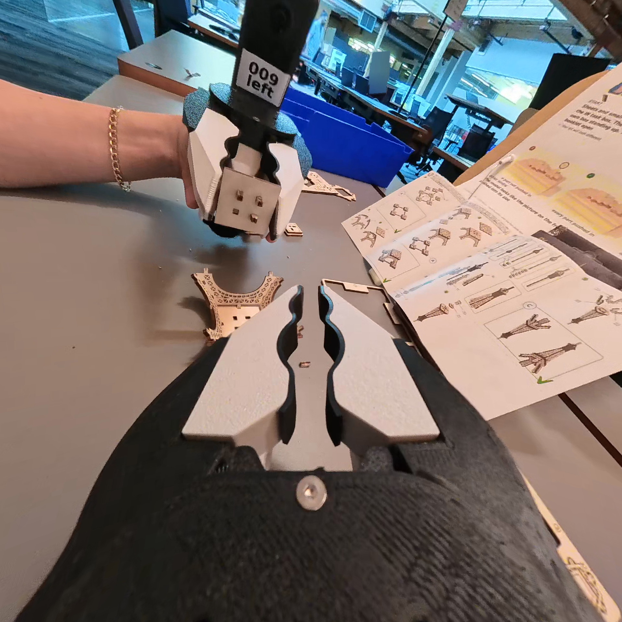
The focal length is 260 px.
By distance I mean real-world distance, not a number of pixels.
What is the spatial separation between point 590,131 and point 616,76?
7.8 centimetres

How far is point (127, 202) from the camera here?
0.916 ft

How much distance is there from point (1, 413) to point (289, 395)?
0.530 feet

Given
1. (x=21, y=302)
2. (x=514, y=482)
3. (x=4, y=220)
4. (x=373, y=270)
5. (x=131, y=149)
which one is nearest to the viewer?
(x=514, y=482)

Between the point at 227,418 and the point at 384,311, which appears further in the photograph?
the point at 384,311

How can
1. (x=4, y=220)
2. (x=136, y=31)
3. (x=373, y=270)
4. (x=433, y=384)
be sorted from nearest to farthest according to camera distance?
(x=433, y=384) < (x=4, y=220) < (x=373, y=270) < (x=136, y=31)

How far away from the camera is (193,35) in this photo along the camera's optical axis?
2.229m

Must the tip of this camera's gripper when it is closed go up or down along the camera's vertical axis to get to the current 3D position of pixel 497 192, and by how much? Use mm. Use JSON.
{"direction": "up", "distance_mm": 148}

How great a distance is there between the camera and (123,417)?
0.147m

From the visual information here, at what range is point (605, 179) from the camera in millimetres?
291

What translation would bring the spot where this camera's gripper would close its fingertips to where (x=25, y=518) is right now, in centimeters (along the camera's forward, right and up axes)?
(-4.2, -12.1, -10.2)

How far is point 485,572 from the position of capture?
0.041 m

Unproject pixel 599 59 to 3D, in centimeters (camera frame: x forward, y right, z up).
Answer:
(119.4, 132.1, 114.9)

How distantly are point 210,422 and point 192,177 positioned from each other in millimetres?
146

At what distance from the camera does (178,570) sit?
0.133 feet

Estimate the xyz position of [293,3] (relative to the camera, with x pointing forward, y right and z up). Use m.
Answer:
(0.173, -0.012, 0.204)

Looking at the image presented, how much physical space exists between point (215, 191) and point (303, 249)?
0.201 meters

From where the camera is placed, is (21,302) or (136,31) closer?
(21,302)

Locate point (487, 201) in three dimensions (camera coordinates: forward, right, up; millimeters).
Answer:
(357, 241, 149)

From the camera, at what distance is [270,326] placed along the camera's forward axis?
100mm

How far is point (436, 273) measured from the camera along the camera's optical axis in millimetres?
315

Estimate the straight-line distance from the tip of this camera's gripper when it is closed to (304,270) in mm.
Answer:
160

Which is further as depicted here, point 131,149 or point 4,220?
point 131,149

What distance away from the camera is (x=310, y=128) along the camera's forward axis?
1.721 ft

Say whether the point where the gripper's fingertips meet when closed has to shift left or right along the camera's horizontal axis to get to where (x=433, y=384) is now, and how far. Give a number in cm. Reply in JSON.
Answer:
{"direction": "right", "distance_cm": 3.6}

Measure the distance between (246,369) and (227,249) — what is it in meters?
0.231

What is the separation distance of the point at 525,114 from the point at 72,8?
579.0 centimetres
